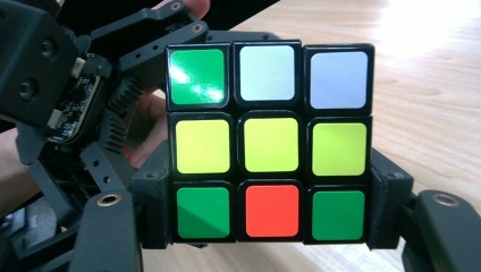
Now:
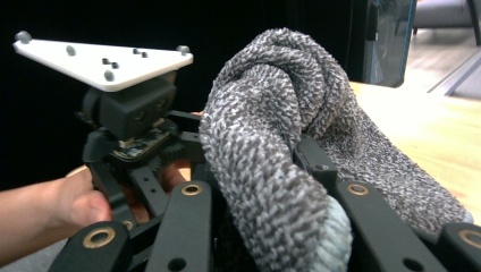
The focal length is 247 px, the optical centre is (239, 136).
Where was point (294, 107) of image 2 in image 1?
out of view
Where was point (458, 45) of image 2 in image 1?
out of view
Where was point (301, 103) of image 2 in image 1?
out of view
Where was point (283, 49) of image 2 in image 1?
out of view
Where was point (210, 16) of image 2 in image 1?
out of view
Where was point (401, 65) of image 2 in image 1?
out of view
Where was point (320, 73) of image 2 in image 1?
out of view
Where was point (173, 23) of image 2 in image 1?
out of view
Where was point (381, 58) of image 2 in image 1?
out of view
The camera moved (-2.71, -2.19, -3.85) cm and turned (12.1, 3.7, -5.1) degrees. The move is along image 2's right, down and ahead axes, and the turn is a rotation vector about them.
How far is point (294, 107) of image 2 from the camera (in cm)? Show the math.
Match in image 1: out of view, so can't triangulate
Depth by eye ≈ 8.7 cm
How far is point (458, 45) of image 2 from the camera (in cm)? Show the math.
Match in image 1: out of view, so can't triangulate
Depth by eye ≈ 253.4 cm
